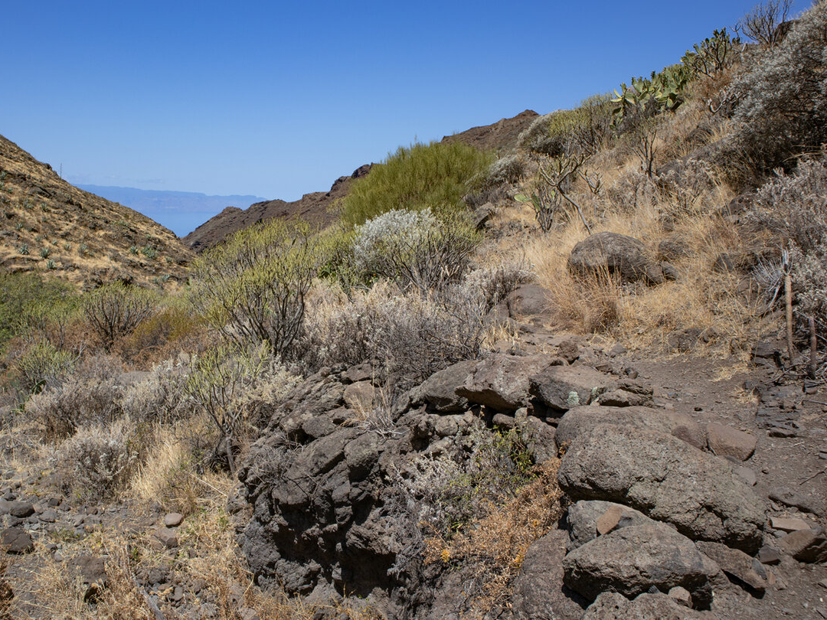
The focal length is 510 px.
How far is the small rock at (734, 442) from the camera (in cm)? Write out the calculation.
Edges: (706, 436), (755, 448)
Real span: about 26.6 cm
Apparent span = sqrt((755 - 706)^2 + (448 - 436)^2) = 50 px
Depth = focal length * real span / apparent span = 510 * 26.6 / 50 = 271.3 cm
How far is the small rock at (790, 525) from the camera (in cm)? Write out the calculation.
Edges: (771, 523), (810, 526)
Real span: about 16.9 cm
Apparent span = sqrt((810 - 771)^2 + (526 - 523)^2) = 39 px
Depth = focal length * real span / apparent span = 510 * 16.9 / 39 = 221.0 cm
